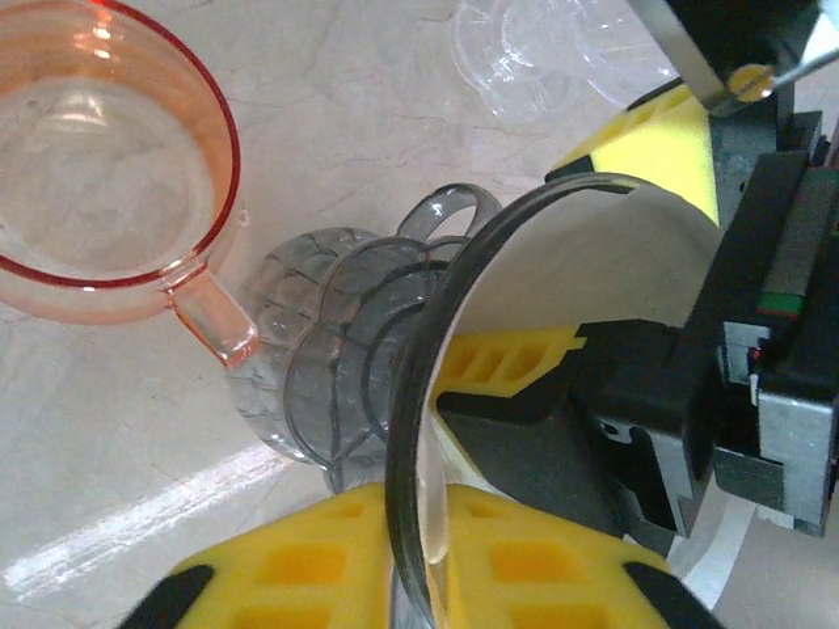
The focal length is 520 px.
<question>If the two objects were slid sideways until they lined up along the camera's line of sight, which would block the other from view, the cup seen at (118, 197) or the filter seen at (590, 261)?</question>
<answer>the filter</answer>
<question>If y increases upward from the bottom of the image, is the y of the dripper seen at (328, 380) minus the y of the cup seen at (118, 197) negative or positive?</question>
<answer>negative</answer>
<question>Suppose the frame gets spun around a half turn. Would the cup seen at (118, 197) then be to the left or right of the dripper seen at (328, 380)?</question>
<answer>right</answer>
<question>To tow the cup seen at (118, 197) further from the centre of the photo, which side of it should the rope be tied to, left or right?</question>
<answer>left</answer>
<question>To swap the filter seen at (590, 261) and the dripper seen at (328, 380), which way should someone at the camera slide the filter seen at (590, 261), right or left?</question>
<answer>left</answer>
<question>With +z pointing forward from the camera, does the cup seen at (118, 197) have the greater z coordinate compared with the filter seen at (590, 261)?</question>
<answer>yes</answer>
